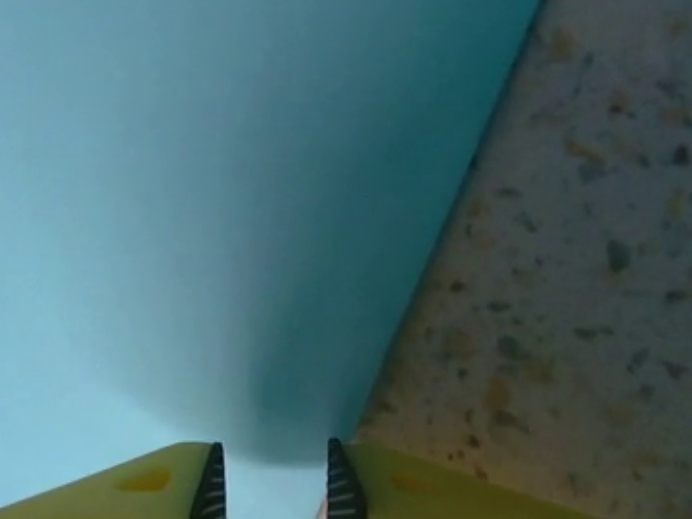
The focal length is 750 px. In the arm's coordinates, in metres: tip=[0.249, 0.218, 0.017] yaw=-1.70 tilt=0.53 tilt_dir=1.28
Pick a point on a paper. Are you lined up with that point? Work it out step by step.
Paper: at (186, 79)
Going straight down, the gripper lands at: (311, 436)
Gap right in the picture ≈ -0.017 m
Gap up in the picture ≈ 0.046 m
Picture right, in the arm's axes = (cos(yaw), sin(yaw)) = (cos(-1.70), sin(-1.70)) = (-0.129, -0.992)
Picture up, in the arm's axes = (-sin(yaw), cos(yaw)) = (0.992, -0.129)
Move = gap right × picture right + gap up × picture up = -0.017 × (-0.129, -0.992) + 0.046 × (0.992, -0.129) = (0.048, 0.011) m
Target = tip + move = (0.249, 0.218) + (0.048, 0.011) = (0.297, 0.229) m
Distance to move = √(0.048² + 0.011²) = 0.049 m
Lined up (within 0.02 m)? 0.049 ≥ 0.02, so no
